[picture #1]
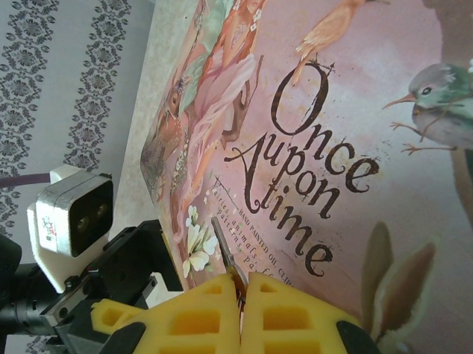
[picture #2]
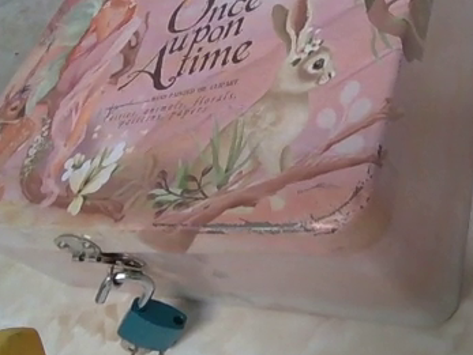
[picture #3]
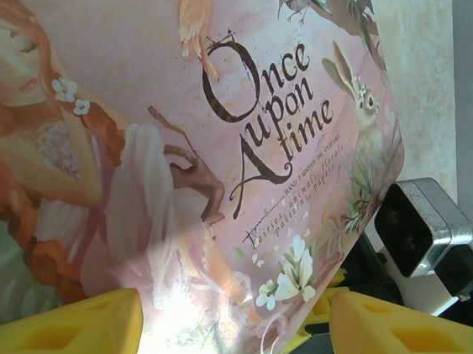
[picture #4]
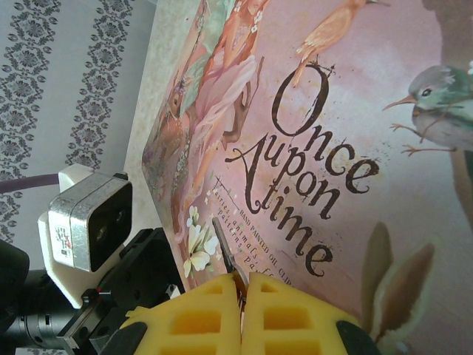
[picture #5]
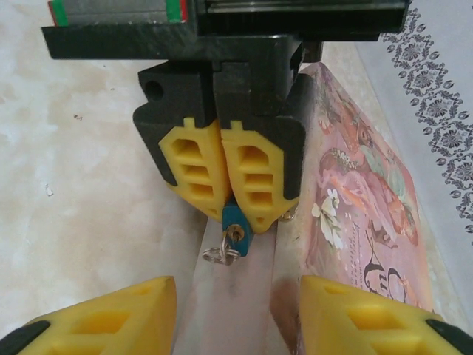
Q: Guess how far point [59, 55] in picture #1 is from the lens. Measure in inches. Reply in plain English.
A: The camera is 23.6 inches from point [59, 55] in picture #1.
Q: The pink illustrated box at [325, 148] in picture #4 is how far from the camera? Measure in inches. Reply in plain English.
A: Roughly 3.6 inches.
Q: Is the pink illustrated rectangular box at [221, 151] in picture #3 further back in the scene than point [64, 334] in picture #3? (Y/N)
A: Y
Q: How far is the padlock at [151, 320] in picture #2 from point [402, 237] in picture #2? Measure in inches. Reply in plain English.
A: Just about 5.1 inches.
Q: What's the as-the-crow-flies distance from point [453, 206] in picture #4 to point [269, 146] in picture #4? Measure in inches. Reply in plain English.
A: It comes to 2.6 inches.
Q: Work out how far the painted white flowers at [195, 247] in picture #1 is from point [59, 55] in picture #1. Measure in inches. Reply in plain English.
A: I get 25.0 inches.
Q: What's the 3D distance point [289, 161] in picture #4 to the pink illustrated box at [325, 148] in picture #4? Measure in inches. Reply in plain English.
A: Around 0.6 inches, point to point.
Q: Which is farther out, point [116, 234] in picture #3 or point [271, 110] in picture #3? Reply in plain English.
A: Looks like point [271, 110] in picture #3.
